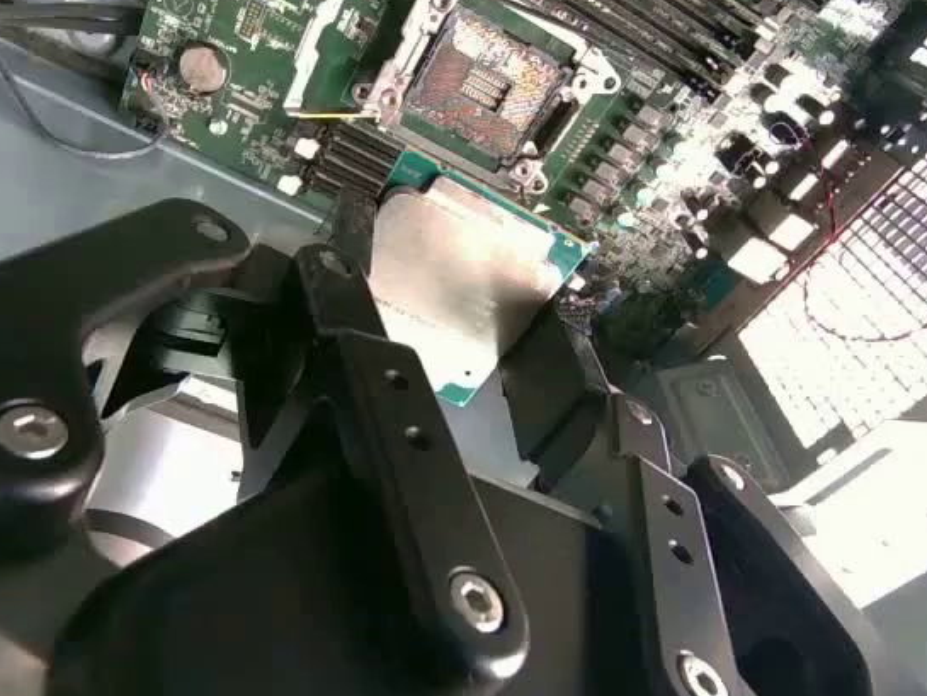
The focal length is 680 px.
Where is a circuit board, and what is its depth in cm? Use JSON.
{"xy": [643, 17], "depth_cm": 27.6}
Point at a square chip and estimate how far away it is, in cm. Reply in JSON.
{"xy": [482, 89], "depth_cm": 29.8}
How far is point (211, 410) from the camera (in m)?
0.212
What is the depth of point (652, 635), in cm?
7.1
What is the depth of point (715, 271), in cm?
34.5
